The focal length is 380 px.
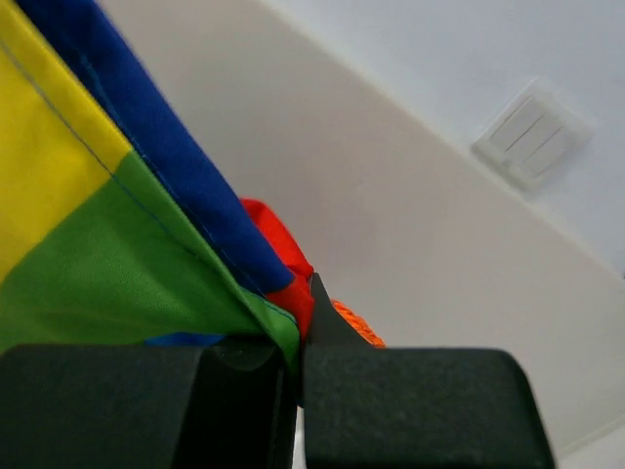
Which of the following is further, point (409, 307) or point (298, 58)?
point (409, 307)

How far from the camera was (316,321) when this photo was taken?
0.094 meters

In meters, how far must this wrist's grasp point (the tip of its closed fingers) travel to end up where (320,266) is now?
0.321

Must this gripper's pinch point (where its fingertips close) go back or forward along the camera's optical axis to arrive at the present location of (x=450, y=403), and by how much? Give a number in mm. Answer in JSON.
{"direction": "back", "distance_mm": 118}

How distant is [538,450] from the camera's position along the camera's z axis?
0.095 ft

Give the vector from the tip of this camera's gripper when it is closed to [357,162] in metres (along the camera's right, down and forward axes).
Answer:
(0.045, -0.093, 0.264)

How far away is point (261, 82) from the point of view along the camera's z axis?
39.7 cm

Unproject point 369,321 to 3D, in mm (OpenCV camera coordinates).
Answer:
(62, 115, 490)

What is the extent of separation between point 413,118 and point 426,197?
0.085 metres

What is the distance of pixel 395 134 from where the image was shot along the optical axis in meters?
0.396

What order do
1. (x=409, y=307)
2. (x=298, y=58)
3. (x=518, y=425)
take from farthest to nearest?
(x=409, y=307) → (x=298, y=58) → (x=518, y=425)

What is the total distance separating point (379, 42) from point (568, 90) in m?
0.202

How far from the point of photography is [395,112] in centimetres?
38.9

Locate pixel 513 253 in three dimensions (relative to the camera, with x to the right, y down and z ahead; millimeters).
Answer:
(213, 24, 423)

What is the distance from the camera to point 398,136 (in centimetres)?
39.6

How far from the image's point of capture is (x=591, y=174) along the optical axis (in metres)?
0.418

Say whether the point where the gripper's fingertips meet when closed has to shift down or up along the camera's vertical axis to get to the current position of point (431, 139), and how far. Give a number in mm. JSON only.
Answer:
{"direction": "up", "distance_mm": 114}

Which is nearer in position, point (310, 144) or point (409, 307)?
point (310, 144)

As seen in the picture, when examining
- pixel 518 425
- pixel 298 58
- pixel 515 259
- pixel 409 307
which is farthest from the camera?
pixel 409 307

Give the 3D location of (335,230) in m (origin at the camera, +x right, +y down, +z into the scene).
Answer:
(0.017, -0.002, 0.448)

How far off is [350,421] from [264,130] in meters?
0.411

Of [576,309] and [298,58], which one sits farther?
[576,309]

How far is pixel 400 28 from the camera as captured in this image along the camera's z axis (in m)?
0.397

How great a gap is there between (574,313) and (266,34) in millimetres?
455

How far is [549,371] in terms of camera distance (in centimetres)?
47.1

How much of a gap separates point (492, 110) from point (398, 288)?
22.6 cm

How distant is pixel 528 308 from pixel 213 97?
0.429 m
